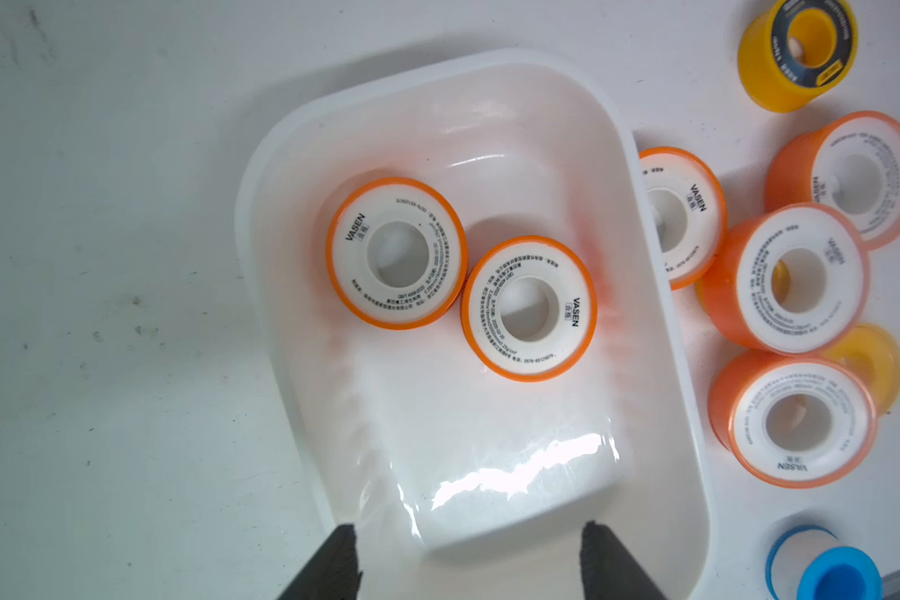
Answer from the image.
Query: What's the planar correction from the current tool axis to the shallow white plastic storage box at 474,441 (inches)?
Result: Left: 0.2 in, then down: 2.6 in.
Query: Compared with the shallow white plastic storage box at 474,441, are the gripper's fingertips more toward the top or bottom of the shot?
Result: Bottom.
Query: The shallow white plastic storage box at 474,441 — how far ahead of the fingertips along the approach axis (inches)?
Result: Approx. 4.2 in.
